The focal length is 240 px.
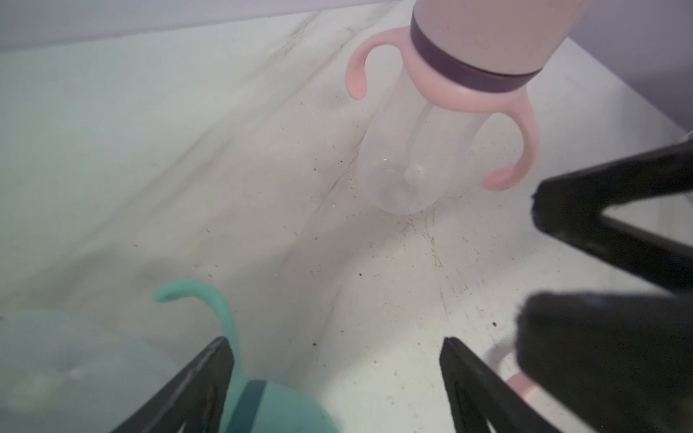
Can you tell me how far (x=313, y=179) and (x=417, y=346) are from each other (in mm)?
155

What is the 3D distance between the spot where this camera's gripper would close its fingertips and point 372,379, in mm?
95

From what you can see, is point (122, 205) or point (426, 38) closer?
point (426, 38)

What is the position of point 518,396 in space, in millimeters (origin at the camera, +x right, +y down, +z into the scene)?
(48, 46, 65)

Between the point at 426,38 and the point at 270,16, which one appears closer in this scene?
the point at 426,38

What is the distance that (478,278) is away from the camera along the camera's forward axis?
0.693ft

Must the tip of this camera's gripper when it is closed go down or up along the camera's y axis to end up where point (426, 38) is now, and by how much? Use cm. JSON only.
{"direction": "up", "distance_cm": 12.5}

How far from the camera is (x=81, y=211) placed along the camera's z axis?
18.7 cm

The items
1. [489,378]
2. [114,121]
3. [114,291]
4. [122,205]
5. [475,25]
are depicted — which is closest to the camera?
[489,378]

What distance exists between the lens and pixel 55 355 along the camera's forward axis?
15.0 centimetres

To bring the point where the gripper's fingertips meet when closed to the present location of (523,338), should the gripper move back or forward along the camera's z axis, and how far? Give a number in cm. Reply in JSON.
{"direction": "back", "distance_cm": 5.4}

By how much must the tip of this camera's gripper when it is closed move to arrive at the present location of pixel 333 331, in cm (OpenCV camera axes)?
(-0.6, 3.0, 8.2)

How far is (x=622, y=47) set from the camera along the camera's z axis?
42.7cm

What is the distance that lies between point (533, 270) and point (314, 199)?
0.209 m

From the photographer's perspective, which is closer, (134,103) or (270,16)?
(134,103)

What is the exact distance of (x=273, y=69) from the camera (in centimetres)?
28.5

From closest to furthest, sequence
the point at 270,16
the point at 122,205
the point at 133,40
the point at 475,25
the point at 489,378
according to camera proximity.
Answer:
1. the point at 489,378
2. the point at 475,25
3. the point at 122,205
4. the point at 133,40
5. the point at 270,16

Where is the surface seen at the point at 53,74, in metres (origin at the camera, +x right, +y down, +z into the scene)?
(-0.281, -0.127, 0.238)

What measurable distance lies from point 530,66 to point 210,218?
0.720 ft

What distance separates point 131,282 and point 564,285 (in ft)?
1.160

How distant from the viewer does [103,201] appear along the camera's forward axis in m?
0.193

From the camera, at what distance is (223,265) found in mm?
185

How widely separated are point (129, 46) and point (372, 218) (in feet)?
1.044

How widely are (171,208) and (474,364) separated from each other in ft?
0.730

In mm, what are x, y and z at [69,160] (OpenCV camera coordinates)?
(-226, -41, 203)

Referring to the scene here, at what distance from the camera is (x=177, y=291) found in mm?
170

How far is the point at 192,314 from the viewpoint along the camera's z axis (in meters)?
0.169
